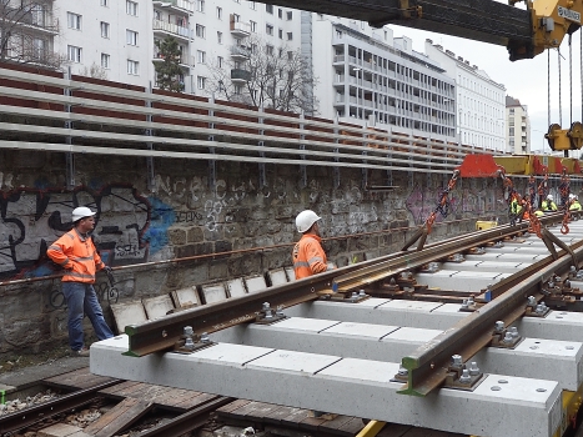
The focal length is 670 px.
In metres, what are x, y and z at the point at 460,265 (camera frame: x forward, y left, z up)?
(7.38, -1.84, -0.50)

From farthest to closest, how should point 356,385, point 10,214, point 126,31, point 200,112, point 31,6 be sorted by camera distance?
point 126,31 > point 31,6 > point 200,112 > point 10,214 > point 356,385

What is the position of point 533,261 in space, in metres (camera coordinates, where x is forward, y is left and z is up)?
(7.05, -2.53, -0.44)

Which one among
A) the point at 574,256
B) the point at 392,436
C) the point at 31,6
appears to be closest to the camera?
the point at 392,436

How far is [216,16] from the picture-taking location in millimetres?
60798

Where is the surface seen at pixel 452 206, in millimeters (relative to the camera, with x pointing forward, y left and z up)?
(23050, -5526, 437)

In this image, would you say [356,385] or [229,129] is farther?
[229,129]

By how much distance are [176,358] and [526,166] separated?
7262mm

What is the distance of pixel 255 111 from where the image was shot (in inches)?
504

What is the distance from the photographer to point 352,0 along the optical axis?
433 cm

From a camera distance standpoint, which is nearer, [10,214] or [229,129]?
[10,214]

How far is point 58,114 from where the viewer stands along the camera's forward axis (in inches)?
342

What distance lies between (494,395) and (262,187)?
10.5 meters

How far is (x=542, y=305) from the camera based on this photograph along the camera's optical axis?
4730 millimetres

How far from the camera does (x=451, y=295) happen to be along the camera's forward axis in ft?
17.8

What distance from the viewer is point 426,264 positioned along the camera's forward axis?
275 inches

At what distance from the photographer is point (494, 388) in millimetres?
3023

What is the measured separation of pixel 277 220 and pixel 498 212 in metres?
17.3

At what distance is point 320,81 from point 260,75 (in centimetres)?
1997

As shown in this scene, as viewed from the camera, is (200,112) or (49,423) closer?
(49,423)

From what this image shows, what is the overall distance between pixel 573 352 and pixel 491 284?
2.48m

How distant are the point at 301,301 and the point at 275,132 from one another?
28.6 ft

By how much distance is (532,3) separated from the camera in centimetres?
606
